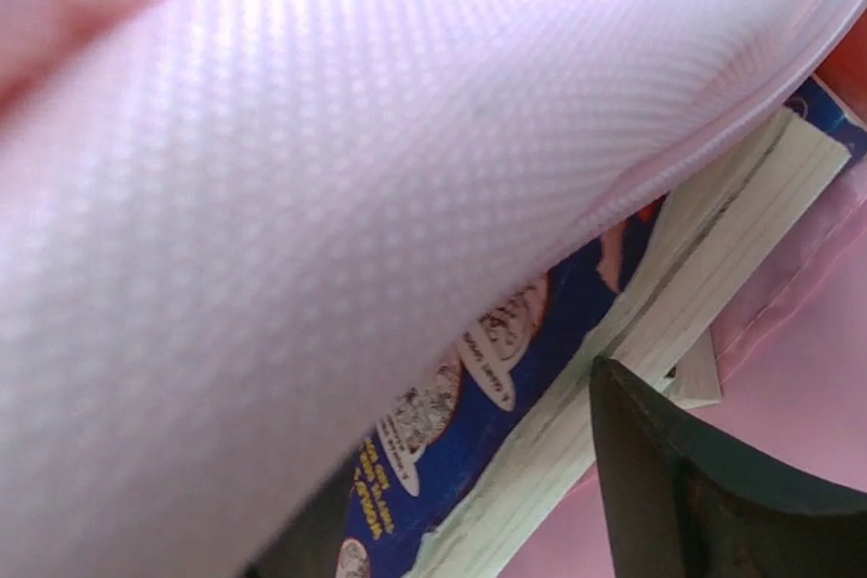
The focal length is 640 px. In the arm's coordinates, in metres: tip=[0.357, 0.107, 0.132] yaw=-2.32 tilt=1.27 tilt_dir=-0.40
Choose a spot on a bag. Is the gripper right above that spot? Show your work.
Bag: pixel (218, 178)
Where the gripper would land: (473, 372)
Offset right in the picture ≈ 0.051 m (measured in the arm's xy plane; from this camera angle, the point appears left of the landing spot)
Offset up in the picture ≈ 0.008 m
Picture right, in the arm's axes = (cos(yaw), sin(yaw)) = (cos(-2.32), sin(-2.32)) = (-0.681, -0.732)
Picture up, in the arm's axes = (-sin(yaw), cos(yaw)) = (0.732, -0.681)
Move = offset right × picture right + offset up × picture up = 0.051 × (-0.681, -0.732) + 0.008 × (0.732, -0.681) = (-0.029, -0.043) m
Goal = tip + move = (0.357, 0.107) + (-0.029, -0.043) = (0.328, 0.064) m
Length of the move = √((-0.029)² + (-0.043)²) = 0.052 m
Lined up (within 0.02 m)? 0.052 ≥ 0.02, so no
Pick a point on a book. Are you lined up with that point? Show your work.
Book: pixel (476, 452)
Where the gripper would land: (473, 372)
Offset right in the picture ≈ 0.010 m
Offset up in the picture ≈ -0.018 m
Picture right, in the arm's axes = (cos(yaw), sin(yaw)) = (cos(-2.32), sin(-2.32)) = (-0.681, -0.732)
Picture up, in the arm's axes = (-sin(yaw), cos(yaw)) = (0.732, -0.681)
Move = offset right × picture right + offset up × picture up = 0.010 × (-0.681, -0.732) + (-0.018) × (0.732, -0.681) = (-0.020, 0.005) m
Goal = tip + move = (0.357, 0.107) + (-0.020, 0.005) = (0.337, 0.112) m
Length of the move = √((-0.020)² + 0.005²) = 0.021 m
Lined up (within 0.02 m)? 0.021 ≥ 0.02, so no
